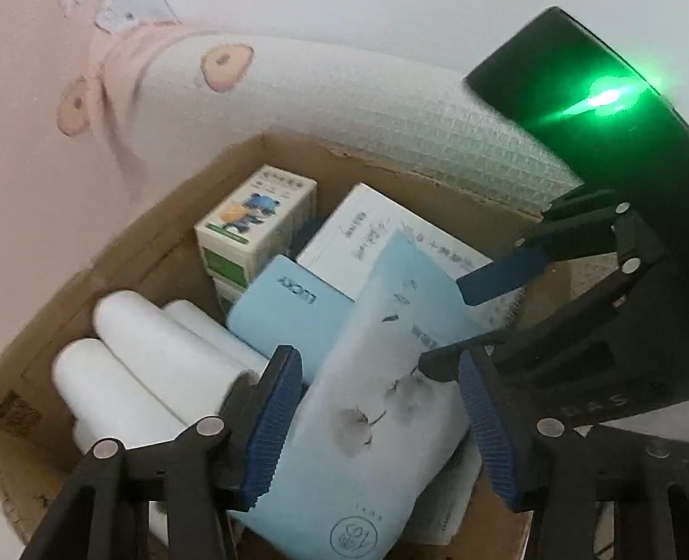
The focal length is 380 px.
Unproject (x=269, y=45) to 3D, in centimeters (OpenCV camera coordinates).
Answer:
(-7.1, -20.0, 27.6)

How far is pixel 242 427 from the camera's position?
0.079 meters

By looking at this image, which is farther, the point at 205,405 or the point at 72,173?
the point at 72,173

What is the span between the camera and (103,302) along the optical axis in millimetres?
187

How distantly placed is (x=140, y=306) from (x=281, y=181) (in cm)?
13.4

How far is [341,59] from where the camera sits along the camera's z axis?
25.5cm

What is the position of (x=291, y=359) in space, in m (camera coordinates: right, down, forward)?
(-0.016, 0.023, 0.108)

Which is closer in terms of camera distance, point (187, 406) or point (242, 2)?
point (187, 406)

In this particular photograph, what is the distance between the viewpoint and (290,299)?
8.77 inches

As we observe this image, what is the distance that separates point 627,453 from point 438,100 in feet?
0.774

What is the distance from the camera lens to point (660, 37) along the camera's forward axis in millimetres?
189

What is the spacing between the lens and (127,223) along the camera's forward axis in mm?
437

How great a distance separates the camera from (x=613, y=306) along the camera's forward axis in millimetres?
94

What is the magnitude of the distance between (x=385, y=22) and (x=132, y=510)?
1.290 ft

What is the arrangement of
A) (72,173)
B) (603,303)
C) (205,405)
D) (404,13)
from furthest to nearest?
(72,173)
(404,13)
(205,405)
(603,303)

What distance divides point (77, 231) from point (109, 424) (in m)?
0.349

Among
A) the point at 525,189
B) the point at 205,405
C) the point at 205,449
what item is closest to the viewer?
the point at 205,449

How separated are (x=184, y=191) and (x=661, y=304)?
10.09 inches

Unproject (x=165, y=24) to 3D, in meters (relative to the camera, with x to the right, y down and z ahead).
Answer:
(-0.220, -0.287, 0.327)

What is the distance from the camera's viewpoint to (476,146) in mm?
226

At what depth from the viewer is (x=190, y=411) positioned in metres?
0.161

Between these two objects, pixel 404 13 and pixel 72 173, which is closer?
pixel 404 13

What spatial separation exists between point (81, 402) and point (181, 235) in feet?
0.417
